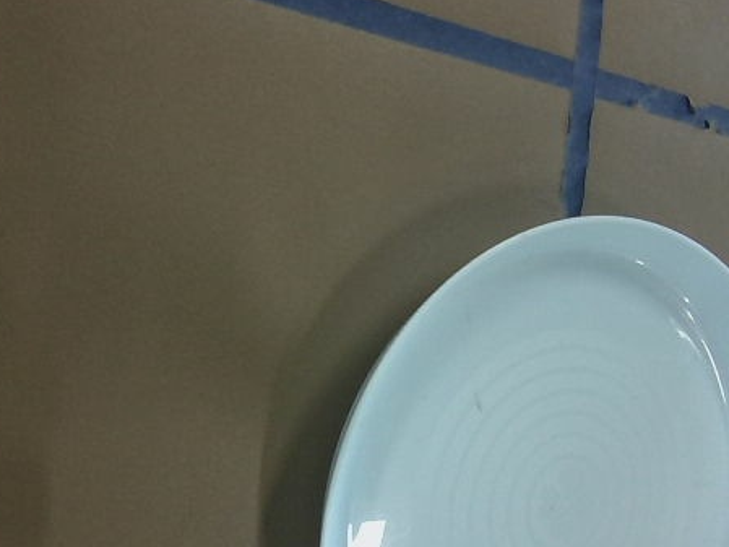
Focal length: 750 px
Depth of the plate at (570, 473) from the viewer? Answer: Roughly 243 mm.
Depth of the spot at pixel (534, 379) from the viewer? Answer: Roughly 235 mm.
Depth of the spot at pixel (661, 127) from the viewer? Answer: Roughly 259 mm.
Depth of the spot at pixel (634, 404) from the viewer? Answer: Roughly 253 mm.
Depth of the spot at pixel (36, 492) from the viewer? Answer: Roughly 180 mm.
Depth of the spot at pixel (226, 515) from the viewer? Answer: Roughly 199 mm.
